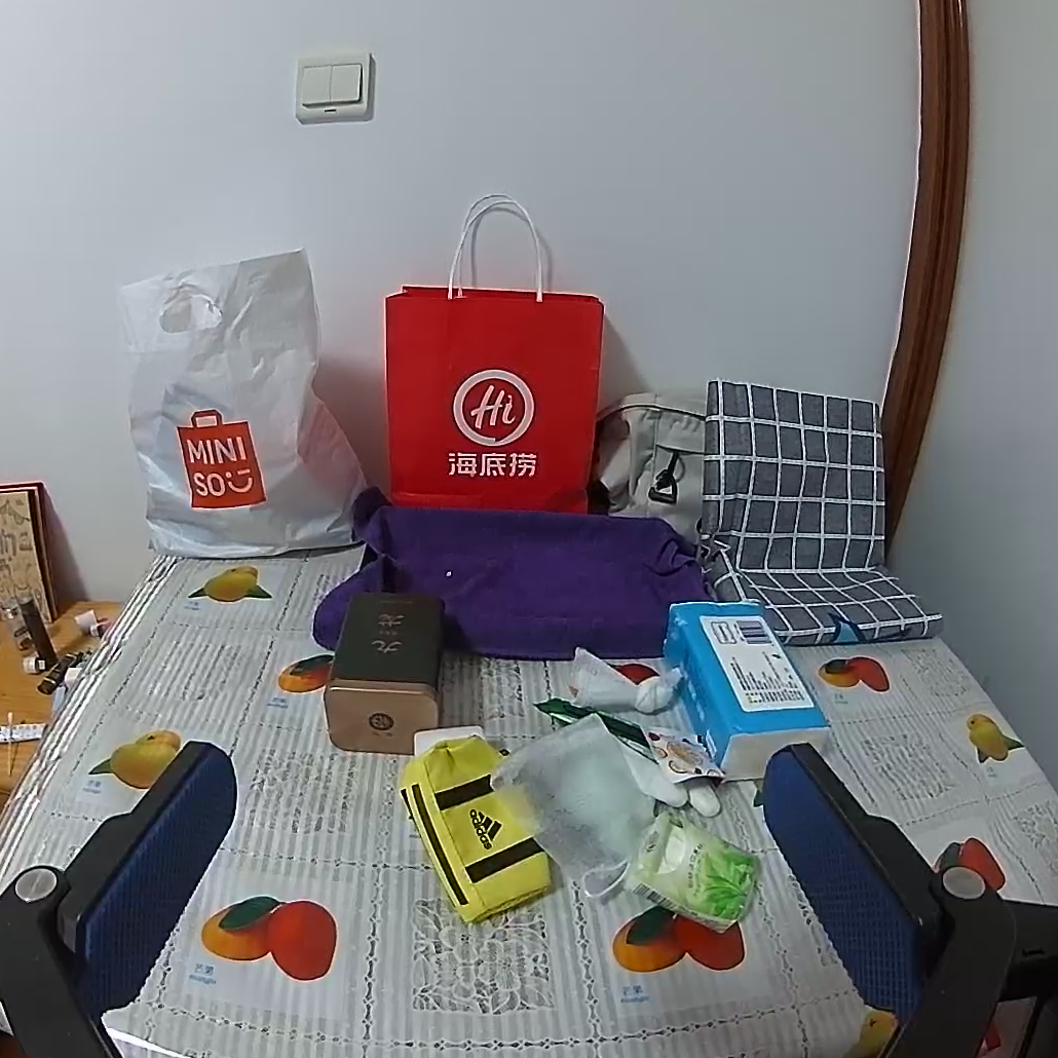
Q: Find a green-and-white packet and give the pixel.
A: (697, 872)
Q: Where in the image can you see a purple cloth tray?
A: (513, 574)
Q: Where in the image can you see the blue tissue pack?
A: (744, 687)
Q: Does this frame include the white plastic bag?
A: yes
